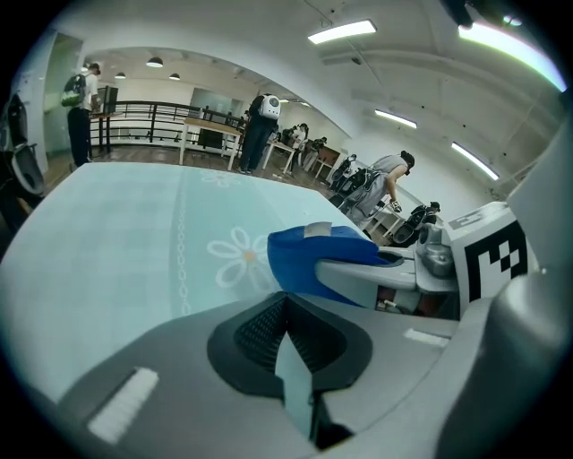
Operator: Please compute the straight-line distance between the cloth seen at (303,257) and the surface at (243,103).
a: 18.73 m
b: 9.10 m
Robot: b
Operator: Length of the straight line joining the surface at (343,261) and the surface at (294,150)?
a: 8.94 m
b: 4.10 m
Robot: b
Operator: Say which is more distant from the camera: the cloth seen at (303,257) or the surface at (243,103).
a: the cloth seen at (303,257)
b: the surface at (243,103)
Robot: b
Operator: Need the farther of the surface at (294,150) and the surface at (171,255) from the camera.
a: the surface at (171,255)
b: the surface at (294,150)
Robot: b
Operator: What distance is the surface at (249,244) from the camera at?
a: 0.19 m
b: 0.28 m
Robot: b
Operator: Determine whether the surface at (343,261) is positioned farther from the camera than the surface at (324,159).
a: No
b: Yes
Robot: a
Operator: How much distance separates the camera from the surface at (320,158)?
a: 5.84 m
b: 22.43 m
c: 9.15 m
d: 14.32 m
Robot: a
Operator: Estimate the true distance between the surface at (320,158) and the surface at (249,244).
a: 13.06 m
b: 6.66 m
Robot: b
